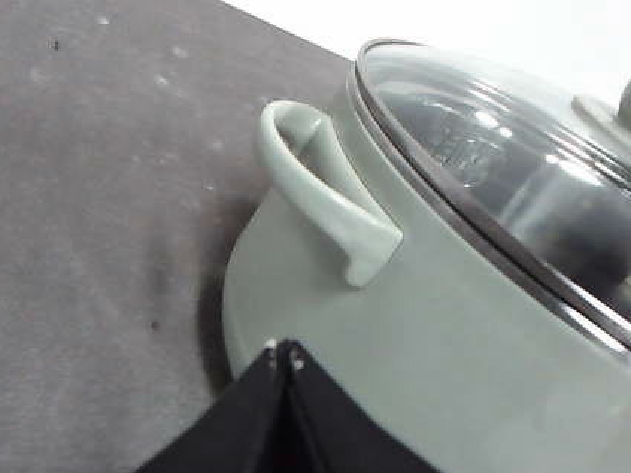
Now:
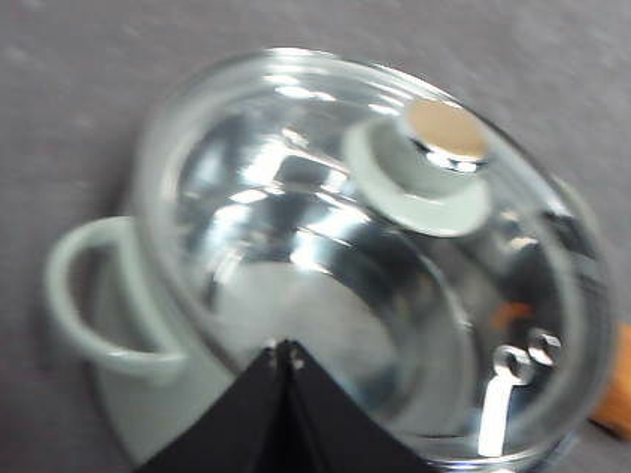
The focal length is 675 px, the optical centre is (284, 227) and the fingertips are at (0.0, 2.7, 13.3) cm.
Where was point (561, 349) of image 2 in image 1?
out of view
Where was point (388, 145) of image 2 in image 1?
out of view
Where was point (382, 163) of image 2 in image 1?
[629, 113]
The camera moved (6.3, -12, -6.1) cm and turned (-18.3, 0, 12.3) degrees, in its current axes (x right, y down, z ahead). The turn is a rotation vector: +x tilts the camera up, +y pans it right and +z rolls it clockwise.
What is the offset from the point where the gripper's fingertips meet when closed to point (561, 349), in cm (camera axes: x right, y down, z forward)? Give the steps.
Same point in image 1: out of view, so can't triangulate
Estimated depth ≈ 32.8 cm
Right of the camera = (x - centre x) · depth / focal length = (561 - 284) · 32.8 / 675 = 13.5 cm
Down from the camera = (y - centre y) · depth / focal length = (349 - 227) · 32.8 / 675 = 5.9 cm
From the fingertips = (right, down, depth) - fingertips = (13.5, 5.9, 32.8) - (0.0, 2.7, 13.3) = (13.5, 3.2, 19.5) cm
Would closing now pinch that exact spot? no
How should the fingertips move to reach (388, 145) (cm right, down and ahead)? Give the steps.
Same point in image 1: out of view, so can't triangulate
Estimated depth ≈ 28.5 cm
Right of the camera = (x - centre x) · depth / focal length = (388 - 284) · 28.5 / 675 = 4.4 cm
Down from the camera = (y - centre y) · depth / focal length = (145 - 227) · 28.5 / 675 = -3.5 cm
From the fingertips = (right, down, depth) - fingertips = (4.4, -3.5, 28.5) - (0.0, 2.7, 13.3) = (4.4, -6.2, 15.2) cm
Would closing now pinch that exact spot? no
